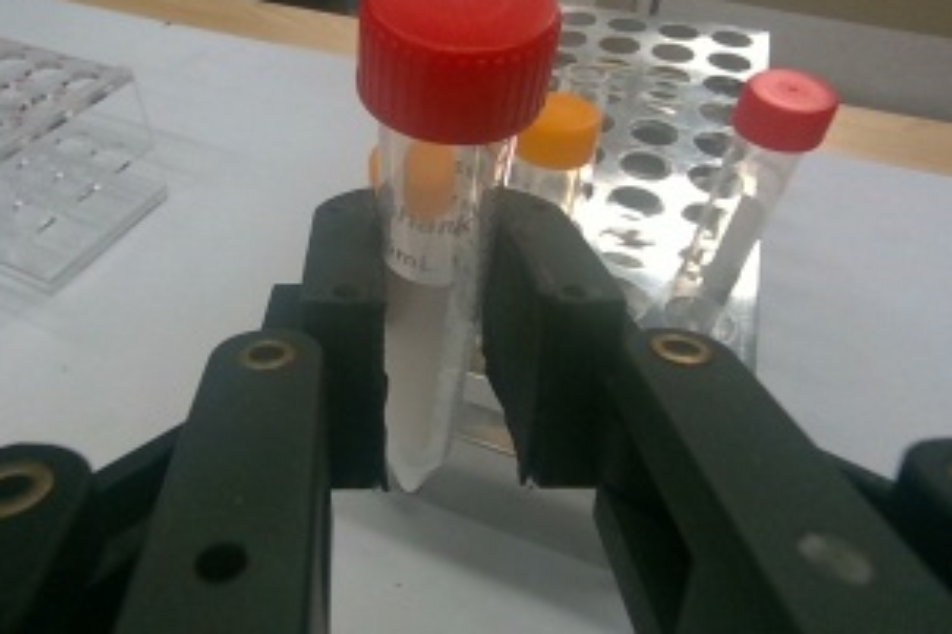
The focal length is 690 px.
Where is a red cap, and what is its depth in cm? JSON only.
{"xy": [461, 14], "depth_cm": 6.0}
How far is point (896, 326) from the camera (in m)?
0.283
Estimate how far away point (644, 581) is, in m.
0.068
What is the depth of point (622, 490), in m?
0.075
